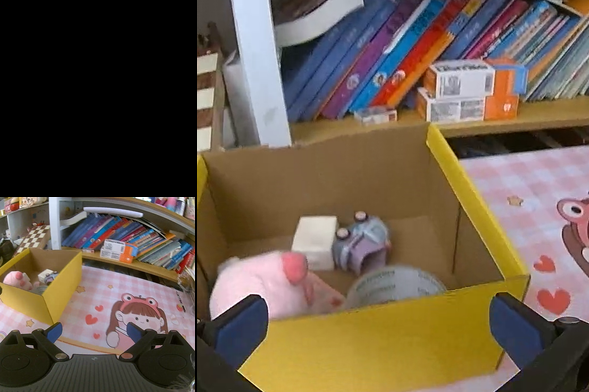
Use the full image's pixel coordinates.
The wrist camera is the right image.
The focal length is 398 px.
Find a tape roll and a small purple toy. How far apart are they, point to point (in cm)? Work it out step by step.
Tape roll: at (395, 289), depth ≈ 34.2 cm
Small purple toy: at (360, 246), depth ≈ 36.7 cm
Offset in the image plane ≈ 4.7 cm
Depth offset = 36.7 - 34.2 = 2.5 cm
Straight-line distance = sqrt(offset in the image plane^2 + depth offset^2) = sqrt(4.7^2 + 2.5^2) = 5.3 cm
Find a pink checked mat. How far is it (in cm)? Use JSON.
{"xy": [565, 177], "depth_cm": 51.3}
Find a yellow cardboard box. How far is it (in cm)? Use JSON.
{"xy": [379, 342], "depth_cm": 22.9}
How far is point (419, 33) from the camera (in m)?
0.525
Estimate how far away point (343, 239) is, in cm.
36.7
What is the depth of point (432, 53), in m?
0.530
